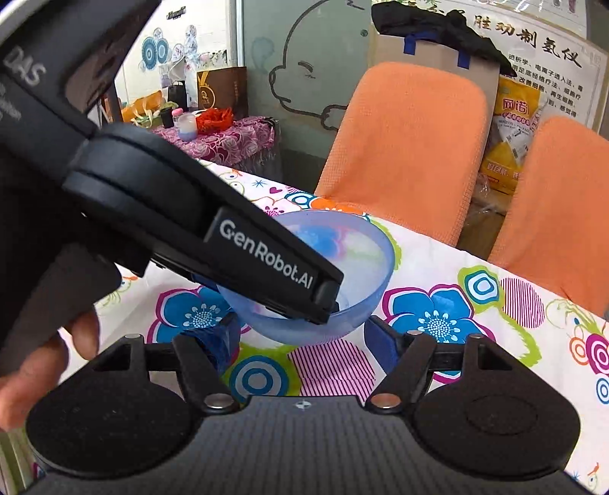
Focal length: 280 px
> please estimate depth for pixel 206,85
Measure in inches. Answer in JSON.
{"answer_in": 49.8}
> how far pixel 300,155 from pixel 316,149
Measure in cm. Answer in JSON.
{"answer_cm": 11.1}
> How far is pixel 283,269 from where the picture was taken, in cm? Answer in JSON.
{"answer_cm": 8.5}
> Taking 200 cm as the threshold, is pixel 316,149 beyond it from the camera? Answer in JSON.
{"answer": false}
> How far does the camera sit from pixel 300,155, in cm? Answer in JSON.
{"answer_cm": 148.3}
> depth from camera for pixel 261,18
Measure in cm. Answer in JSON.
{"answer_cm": 110.4}
